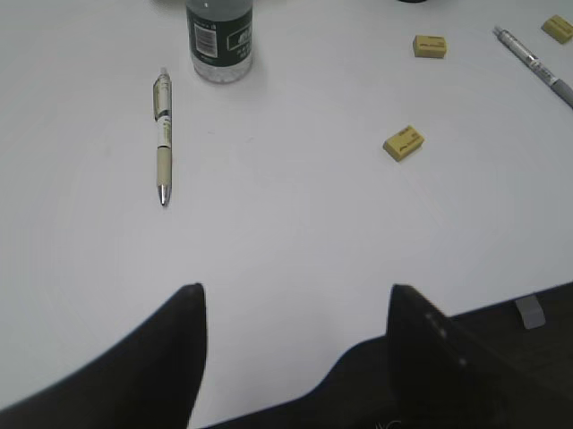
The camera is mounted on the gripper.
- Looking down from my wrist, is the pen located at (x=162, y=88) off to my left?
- yes
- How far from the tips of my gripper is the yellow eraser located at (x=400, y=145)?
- roughly 32 cm
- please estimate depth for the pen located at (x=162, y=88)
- roughly 41 cm
